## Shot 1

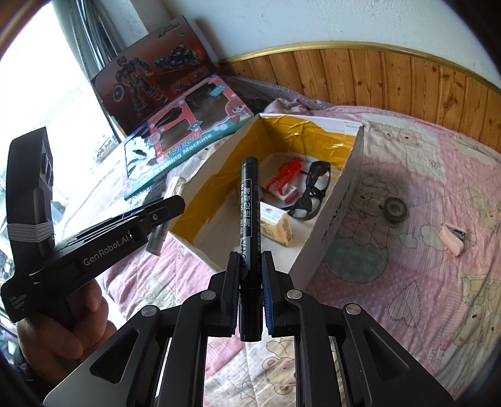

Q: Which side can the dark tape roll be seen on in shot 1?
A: right
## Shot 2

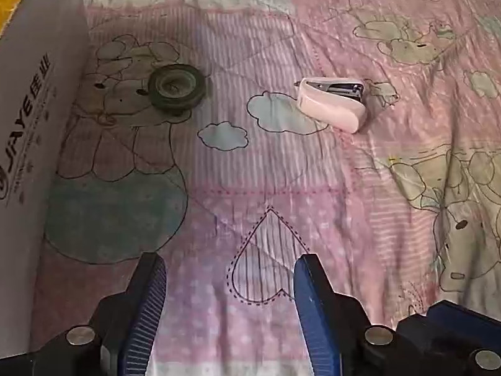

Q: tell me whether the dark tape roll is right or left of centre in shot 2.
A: left
